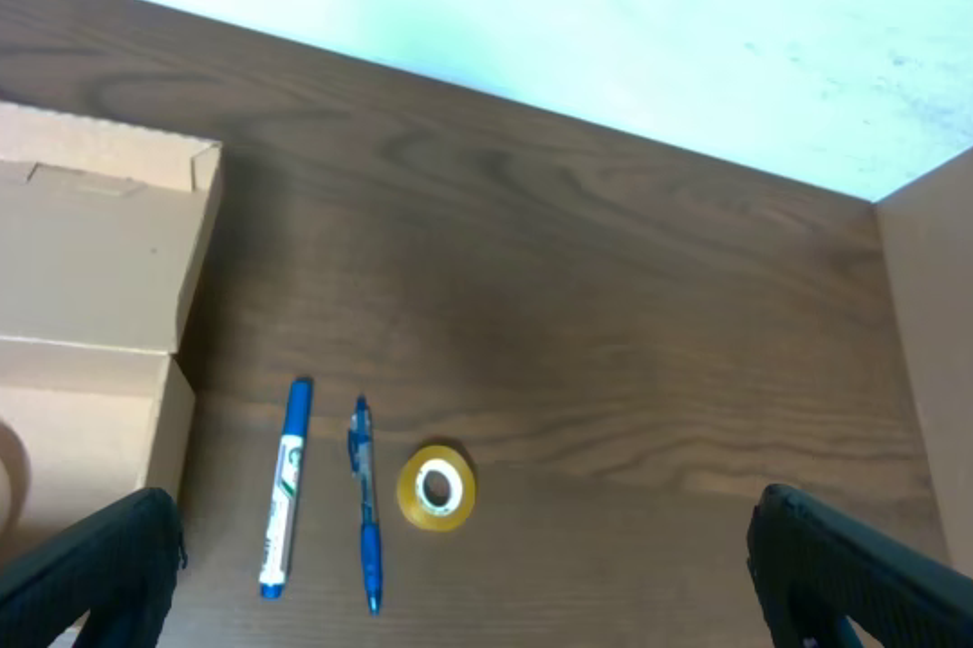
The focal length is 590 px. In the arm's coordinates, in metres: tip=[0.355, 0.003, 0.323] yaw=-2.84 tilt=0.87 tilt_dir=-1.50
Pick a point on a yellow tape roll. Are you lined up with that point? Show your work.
Yellow tape roll: at (435, 513)
Spot straight below the gripper: (331, 565)
Gap right in the picture ≈ 0.067 m
Gap up in the picture ≈ 0.034 m
Picture right, in the arm's axes = (cos(yaw), sin(yaw)) = (cos(-2.84), sin(-2.84)) = (-0.955, -0.297)
Picture up, in the arm's axes = (-sin(yaw), cos(yaw)) = (0.297, -0.955)
Move = gap right × picture right + gap up × picture up = 0.067 × (-0.955, -0.297) + 0.034 × (0.297, -0.955) = (-0.054, -0.052) m
New position = tip + move = (0.355, 0.003) + (-0.054, -0.052) = (0.301, -0.049) m
Distance to move = √((-0.054)² + (-0.052)²) = 0.075 m
Lined up (within 0.02 m)? 0.075 ≥ 0.02, so no
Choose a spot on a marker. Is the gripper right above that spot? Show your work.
Marker: at (287, 477)
Spot straight below the gripper: (331, 565)
Gap right in the picture ≈ -0.035 m
Gap up in the picture ≈ 0.054 m
Picture right, in the arm's axes = (cos(yaw), sin(yaw)) = (cos(-2.84), sin(-2.84)) = (-0.955, -0.297)
Picture up, in the arm's axes = (-sin(yaw), cos(yaw)) = (0.297, -0.955)
Move = gap right × picture right + gap up × picture up = -0.035 × (-0.955, -0.297) + 0.054 × (0.297, -0.955) = (0.049, -0.041) m
New position = tip + move = (0.355, 0.003) + (0.049, -0.041) = (0.404, -0.038) m
Distance to move = √(0.049² + (-0.041)²) = 0.064 m
Lined up (within 0.02 m)? 0.064 ≥ 0.02, so no
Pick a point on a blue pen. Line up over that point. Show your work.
Blue pen: at (360, 425)
Spot straight below the gripper: (331, 565)
Gap right in the picture ≈ 0.011 m
Gap up in the picture ≈ 0.094 m
Picture right, in the arm's axes = (cos(yaw), sin(yaw)) = (cos(-2.84), sin(-2.84)) = (-0.955, -0.297)
Picture up, in the arm's axes = (-sin(yaw), cos(yaw)) = (0.297, -0.955)
Move = gap right × picture right + gap up × picture up = 0.011 × (-0.955, -0.297) + 0.094 × (0.297, -0.955) = (0.017, -0.093) m
New position = tip + move = (0.355, 0.003) + (0.017, -0.093) = (0.372, -0.090) m
Distance to move = √(0.017² + (-0.093)²) = 0.095 m
Already lined up (within 0.02 m)? 0.095 ≥ 0.02, so no
